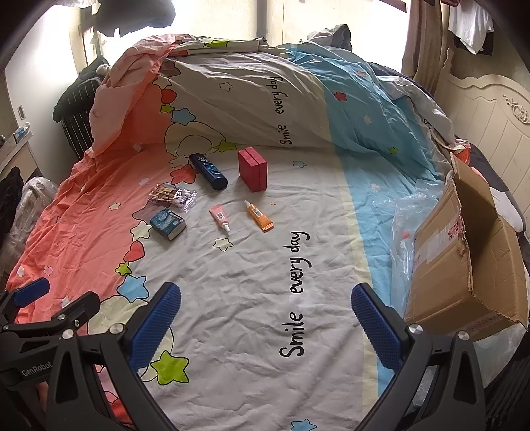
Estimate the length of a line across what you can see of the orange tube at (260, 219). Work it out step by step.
Actual span ≈ 6.5 cm
Endpoints: (246, 205), (270, 229)
Span in the image = √((270 − 246)² + (229 − 205)²) = 34 px
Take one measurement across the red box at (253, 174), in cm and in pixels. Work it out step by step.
Actual span ≈ 9.7 cm
Endpoints: (251, 146), (255, 192)
Span in the image = √((255 − 251)² + (192 − 146)²) = 46 px
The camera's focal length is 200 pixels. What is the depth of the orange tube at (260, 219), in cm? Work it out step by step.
Depth = focal length × actual span / span in the image = 200 × 6.5 / 34 = 38.2 cm
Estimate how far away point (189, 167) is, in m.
0.479
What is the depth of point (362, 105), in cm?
42.6
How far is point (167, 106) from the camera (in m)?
0.433
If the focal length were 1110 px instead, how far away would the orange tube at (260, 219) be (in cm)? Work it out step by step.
Depth = focal length × actual span / span in the image = 1110 × 6.5 / 34 = 212.2 cm
